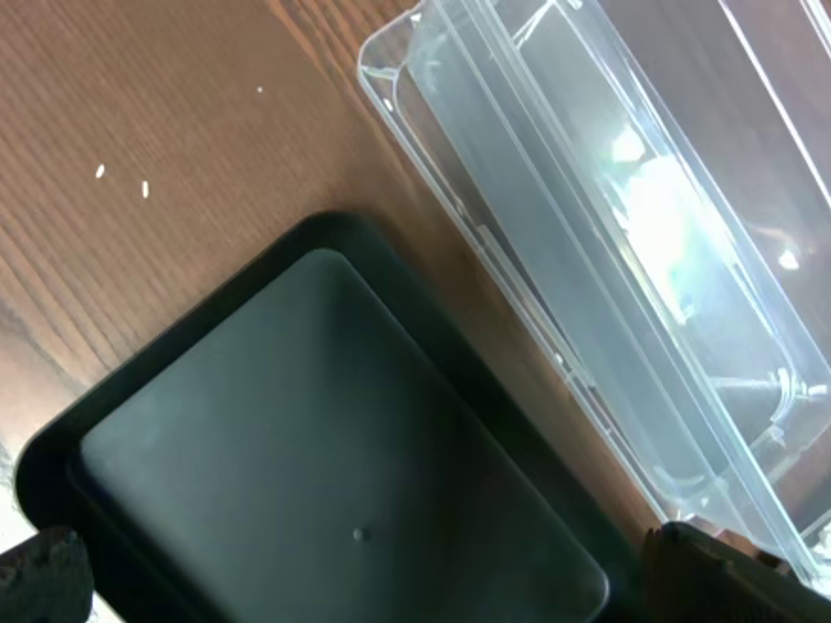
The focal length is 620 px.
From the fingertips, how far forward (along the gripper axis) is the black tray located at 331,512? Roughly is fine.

Around 16 cm.

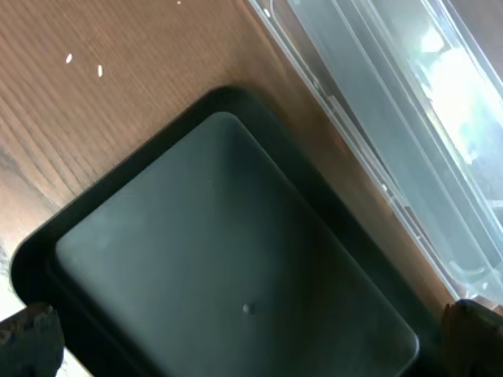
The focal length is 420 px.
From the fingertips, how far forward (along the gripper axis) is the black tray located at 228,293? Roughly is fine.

Around 16 cm.

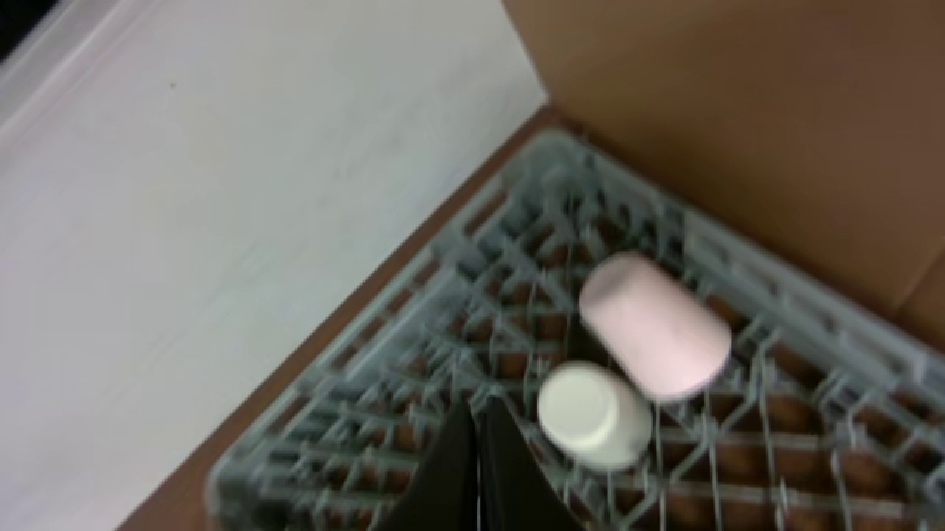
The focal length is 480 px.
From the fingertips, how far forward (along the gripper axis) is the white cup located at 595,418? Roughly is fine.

Around 18 cm.

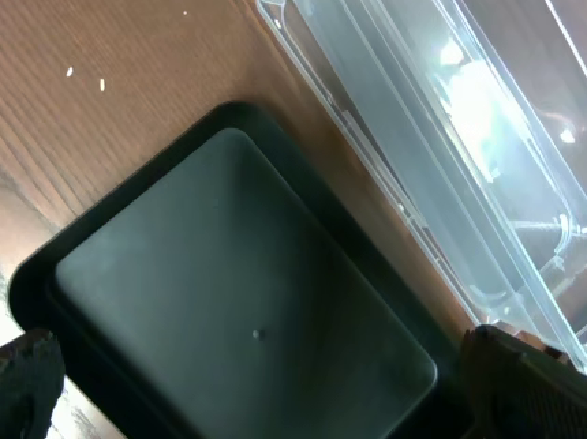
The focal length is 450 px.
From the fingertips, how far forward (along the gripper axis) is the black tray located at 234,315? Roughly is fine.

Around 16 cm.

